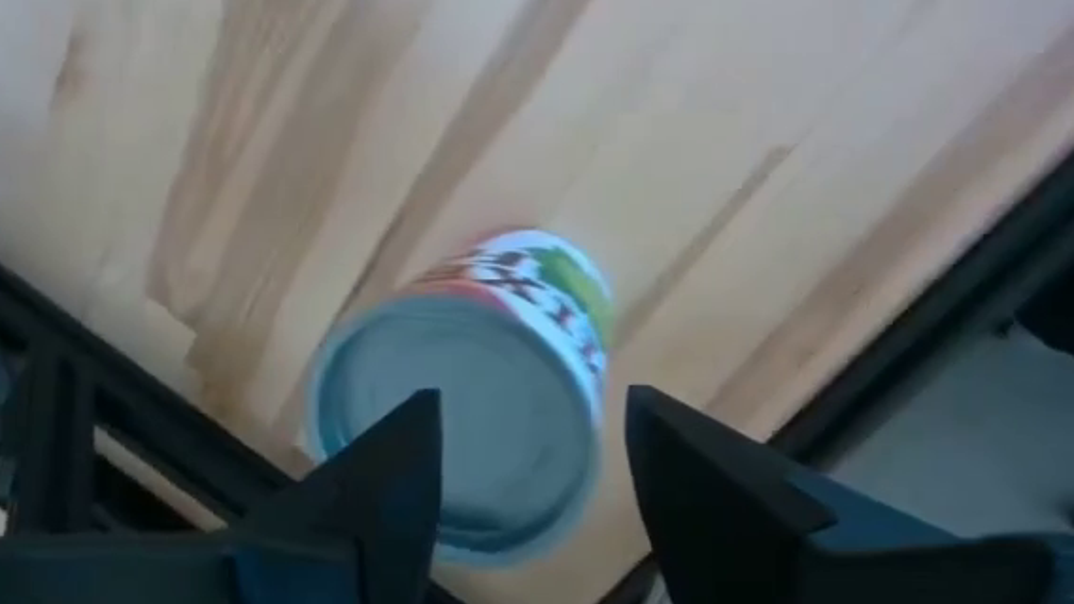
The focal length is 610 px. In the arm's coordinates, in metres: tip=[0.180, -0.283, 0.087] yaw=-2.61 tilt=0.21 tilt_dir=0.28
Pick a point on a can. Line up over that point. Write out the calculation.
Can: pixel (459, 406)
Spot straight below the gripper: (540, 384)
Offset right in the image ~ -0.017 m
Offset up in the image ~ -0.006 m
Image right, in the arm's axes = (cos(yaw), sin(yaw)) = (cos(-2.61), sin(-2.61)) = (-0.862, -0.507)
Image up, in the arm's axes = (-sin(yaw), cos(yaw)) = (0.507, -0.862)
Move = offset right * image right + offset up * image up = -0.017 * (-0.862, -0.507) + (-0.006) * (0.507, -0.862) = (0.012, 0.014) m
Target = tip + move = (0.180, -0.283) + (0.012, 0.014) = (0.192, -0.269) m
Length of the move = sqrt(0.012**2 + 0.014**2) = 0.018 m
Lined up before the move (within 0.02 m)? 0.018 < 0.02, so yes
